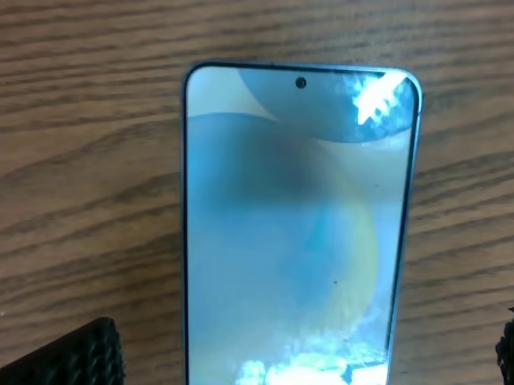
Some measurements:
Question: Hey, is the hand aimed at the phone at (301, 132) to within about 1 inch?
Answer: Nope.

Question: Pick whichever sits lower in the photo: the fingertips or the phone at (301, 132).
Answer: The fingertips.

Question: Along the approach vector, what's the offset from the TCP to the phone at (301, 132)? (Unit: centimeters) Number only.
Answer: 4.6

